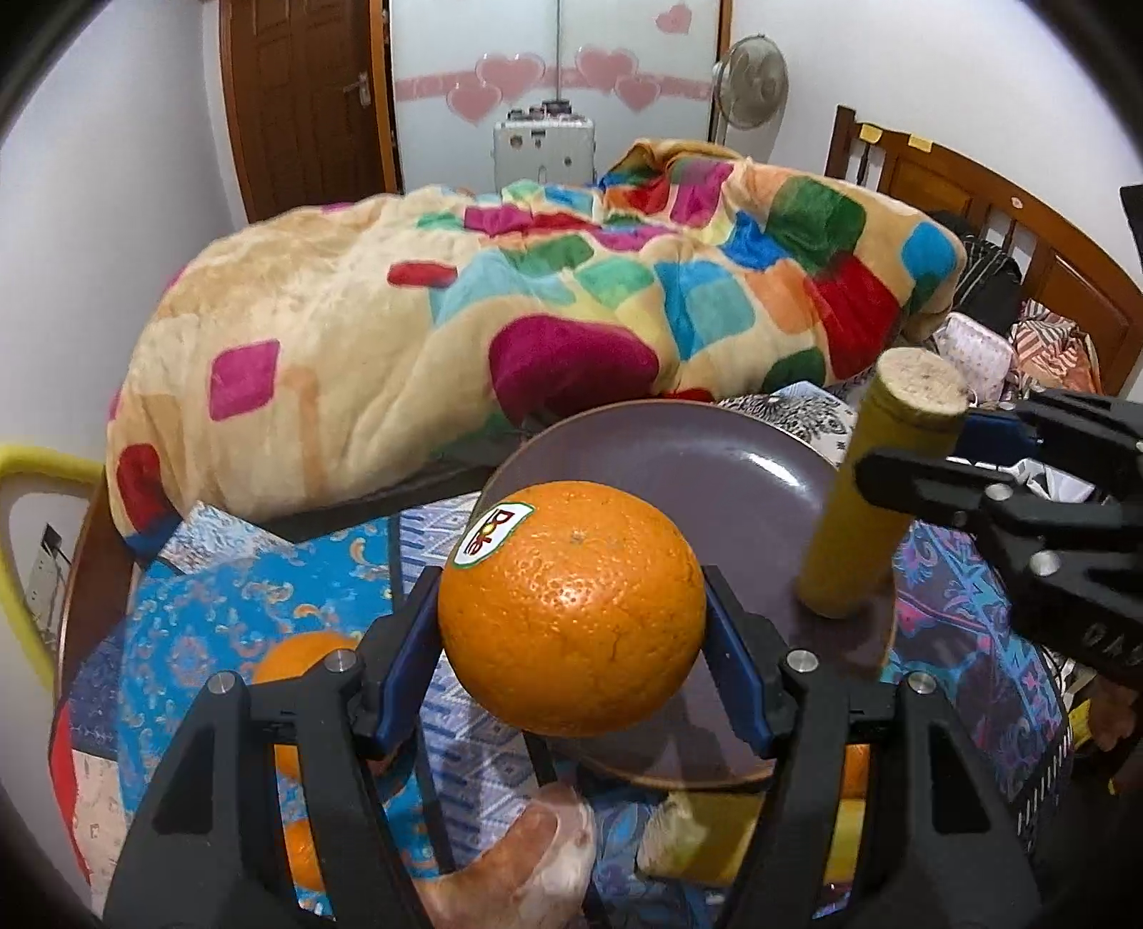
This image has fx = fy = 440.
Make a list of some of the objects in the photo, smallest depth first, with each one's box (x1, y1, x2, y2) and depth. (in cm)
dark purple plate: [476, 400, 893, 788]; 21.2 cm
colorful patterned blanket: [107, 142, 964, 551]; 35.6 cm

